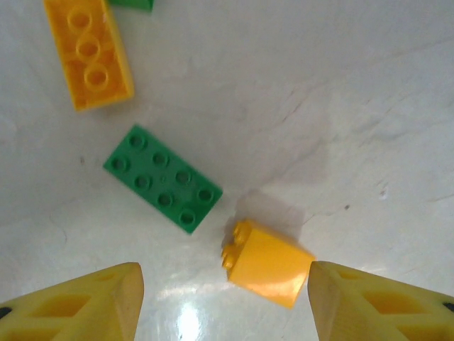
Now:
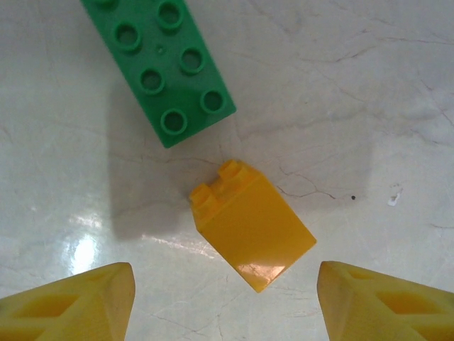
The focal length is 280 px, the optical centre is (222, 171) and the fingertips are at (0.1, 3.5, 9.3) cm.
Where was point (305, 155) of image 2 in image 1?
[292, 193]
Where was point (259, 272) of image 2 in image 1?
[283, 294]
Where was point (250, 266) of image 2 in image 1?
[274, 292]
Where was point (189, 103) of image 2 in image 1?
[191, 202]
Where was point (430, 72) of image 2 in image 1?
[360, 90]
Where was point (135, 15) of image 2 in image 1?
[142, 168]
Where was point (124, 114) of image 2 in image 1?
[160, 220]
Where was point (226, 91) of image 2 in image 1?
[211, 184]
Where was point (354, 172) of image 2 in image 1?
[338, 188]
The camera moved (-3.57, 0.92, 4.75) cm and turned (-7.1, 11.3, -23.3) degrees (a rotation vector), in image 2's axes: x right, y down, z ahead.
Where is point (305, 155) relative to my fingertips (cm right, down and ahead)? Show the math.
Same point in image 1: (292, 193)
Lens distortion: small
With the camera's turn undone = (292, 193) rotated by (7.1, -11.3, 23.3) degrees = (230, 173)
Shift in x = 230 - 305 = -75 px
Pixels from centre = 230 - 222 = 8 px
Depth = (focal length * move right - pixels from centre * move ahead) / shift = (280 * (-3.57) - 8 * 4.75) / (-75) = (-999.6 - 38) / (-75) = -1037.6 / (-75) = 13.8 cm
Right of the camera = (x - centre x) * depth / focal length = (305 - 222) * 13.8 / 280 = 4.1 cm
Down from the camera = (y - centre y) * depth / focal length = (155 - 171) * 13.8 / 280 = -0.8 cm
Offset = (right, down, depth) - fingertips = (4.1, -0.8, 13.8) - (0.1, 3.5, 9.3) = (4.0, -4.3, 4.5) cm
Would the fingertips close on that exact spot? no
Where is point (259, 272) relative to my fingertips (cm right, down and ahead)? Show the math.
Same point in image 1: (283, 294)
Lens distortion: small
With the camera's turn undone = (283, 294) rotated by (7.1, -11.3, 23.3) degrees = (183, 257)
Shift in x = 183 - 259 = -76 px
Pixels from centre = 183 - 222 = -39 px
Depth = (focal length * move right - pixels from centre * move ahead) / shift = (280 * (-3.57) - (-39) * 4.75) / (-76) = (-999.6 - (-185.25)) / (-76) = -814.35 / (-76) = 10.7 cm
Right of the camera = (x - centre x) * depth / focal length = (259 - 222) * 10.7 / 280 = 1.4 cm
Down from the camera = (y - centre y) * depth / focal length = (272 - 171) * 10.7 / 280 = 3.9 cm
Offset = (right, down, depth) - fingertips = (1.4, 3.9, 10.7) - (0.1, 3.5, 9.3) = (1.3, 0.4, 1.4) cm
Would the fingertips close on that exact spot? maybe
